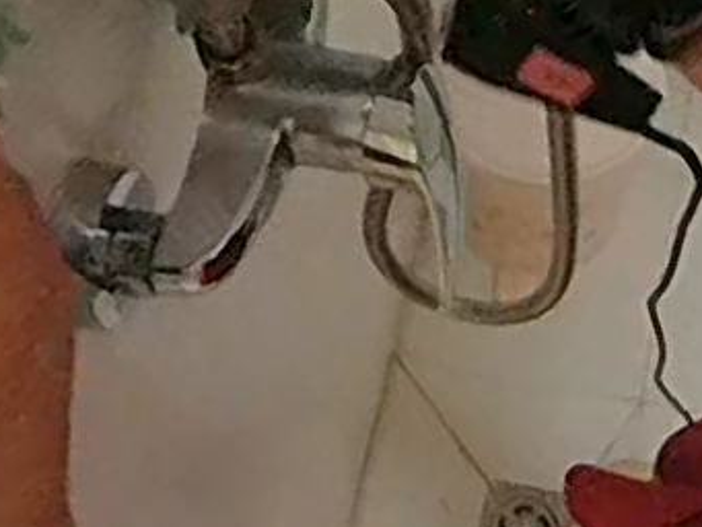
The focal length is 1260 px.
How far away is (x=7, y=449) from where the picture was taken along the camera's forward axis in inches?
12.62

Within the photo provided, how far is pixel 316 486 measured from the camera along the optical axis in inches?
61.11

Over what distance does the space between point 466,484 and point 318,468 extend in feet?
0.611

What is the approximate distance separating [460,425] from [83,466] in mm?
449

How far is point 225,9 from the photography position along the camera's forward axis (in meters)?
0.433

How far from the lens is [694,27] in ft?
1.254

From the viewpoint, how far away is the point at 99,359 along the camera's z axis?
1.464 metres

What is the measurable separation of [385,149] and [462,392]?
1131mm

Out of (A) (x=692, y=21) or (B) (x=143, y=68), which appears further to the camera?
(B) (x=143, y=68)

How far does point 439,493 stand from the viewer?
5.174ft

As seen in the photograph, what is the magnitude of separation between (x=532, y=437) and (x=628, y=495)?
71.4 cm

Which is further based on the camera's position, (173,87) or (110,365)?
(110,365)

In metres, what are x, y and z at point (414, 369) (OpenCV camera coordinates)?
(0.079, 0.131, 1.563)

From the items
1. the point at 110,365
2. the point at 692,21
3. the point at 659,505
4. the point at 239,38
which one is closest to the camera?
the point at 692,21

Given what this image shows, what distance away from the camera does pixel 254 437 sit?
1.532 meters

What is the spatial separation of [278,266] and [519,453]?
0.378 m

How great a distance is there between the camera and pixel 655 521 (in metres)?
0.831

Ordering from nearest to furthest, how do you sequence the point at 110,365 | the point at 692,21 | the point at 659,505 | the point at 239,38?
the point at 692,21, the point at 239,38, the point at 659,505, the point at 110,365

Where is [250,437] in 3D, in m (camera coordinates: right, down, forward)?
(-0.119, 0.207, 1.529)

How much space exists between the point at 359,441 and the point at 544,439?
0.229 metres

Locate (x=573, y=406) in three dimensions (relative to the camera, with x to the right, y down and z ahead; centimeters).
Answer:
(27.5, 17.7, 155.6)

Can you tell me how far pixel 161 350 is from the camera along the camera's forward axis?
148.7 cm

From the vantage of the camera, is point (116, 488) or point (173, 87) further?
point (116, 488)
